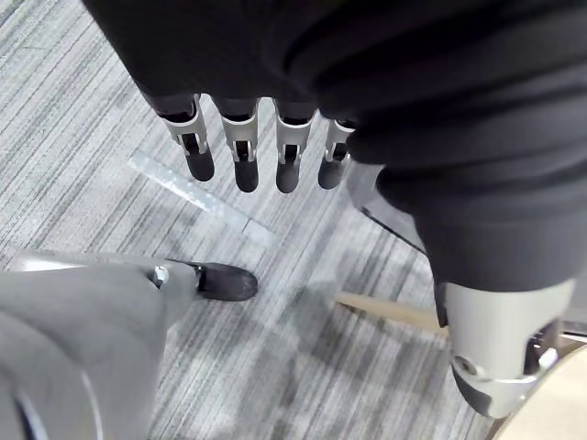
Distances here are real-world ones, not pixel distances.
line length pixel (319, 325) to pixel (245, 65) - 51.3 cm
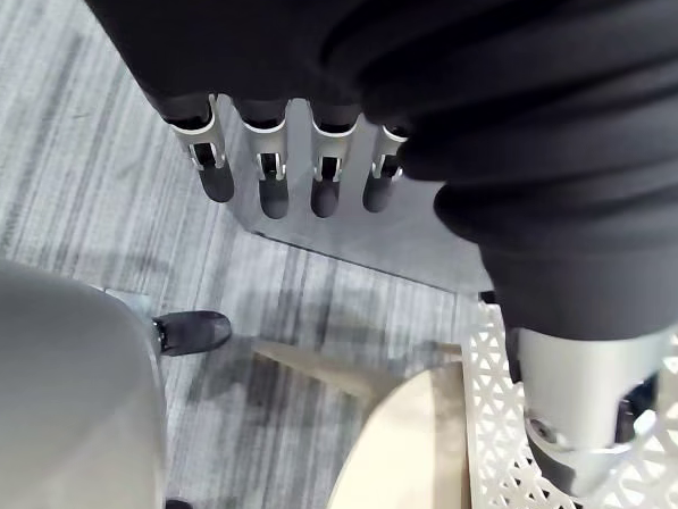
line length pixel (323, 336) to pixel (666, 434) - 47.2 cm
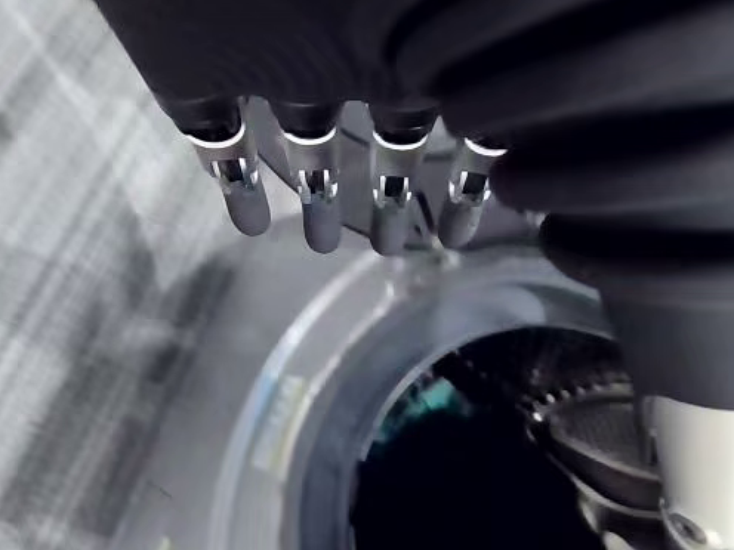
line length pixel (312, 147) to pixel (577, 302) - 25.2 cm
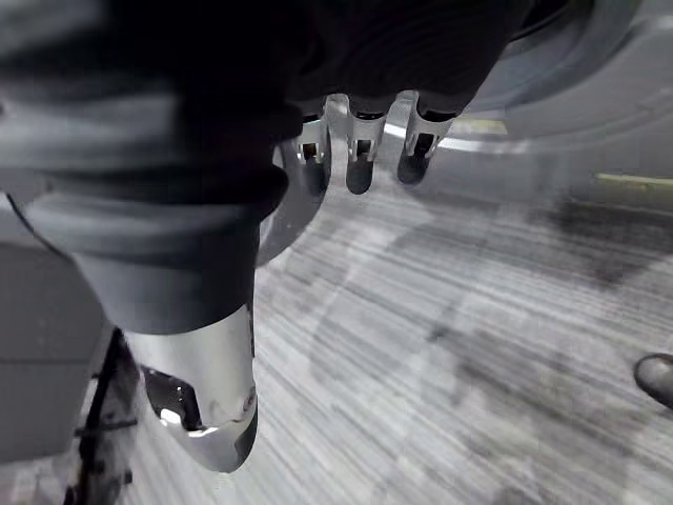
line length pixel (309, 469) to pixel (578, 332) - 63.1 cm
